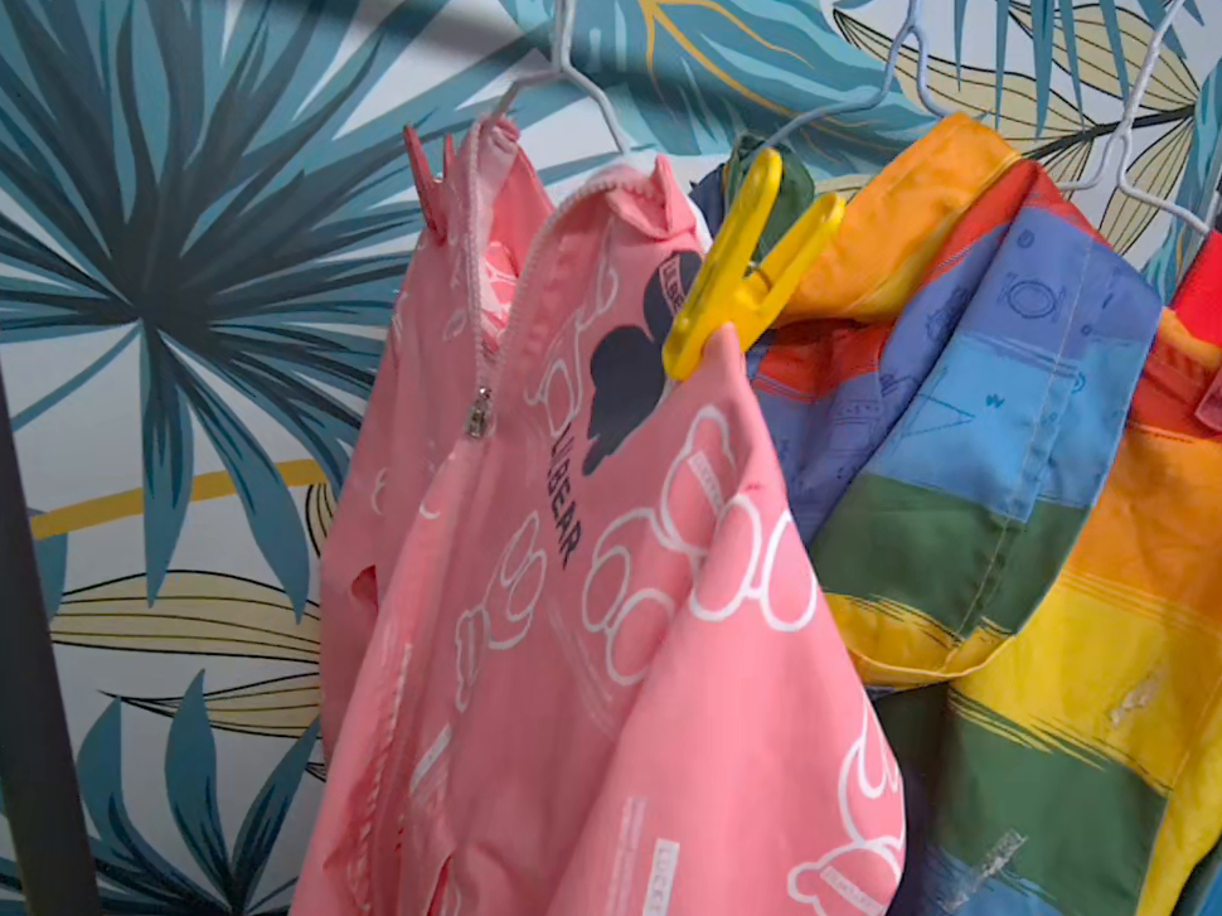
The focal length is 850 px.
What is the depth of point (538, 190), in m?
0.381
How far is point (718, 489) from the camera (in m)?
0.196
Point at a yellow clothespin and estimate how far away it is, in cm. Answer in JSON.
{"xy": [735, 294], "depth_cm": 20.1}
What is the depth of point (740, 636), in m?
0.185
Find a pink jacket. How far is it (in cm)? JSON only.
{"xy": [601, 872], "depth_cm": 20.1}
